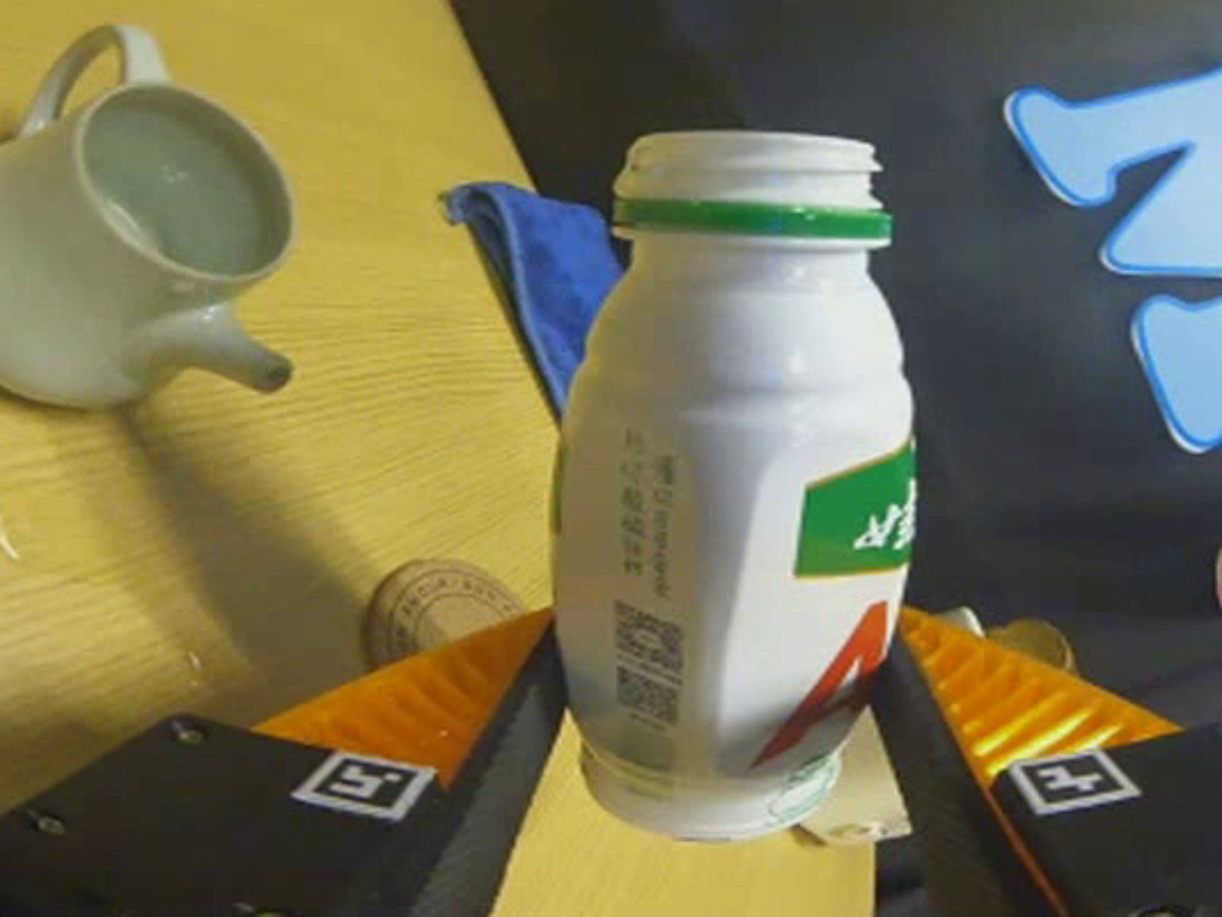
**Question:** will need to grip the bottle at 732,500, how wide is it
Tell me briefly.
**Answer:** Looks like 2.1 inches.

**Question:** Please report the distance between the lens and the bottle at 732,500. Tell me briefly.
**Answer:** Approximately 3.6 inches.

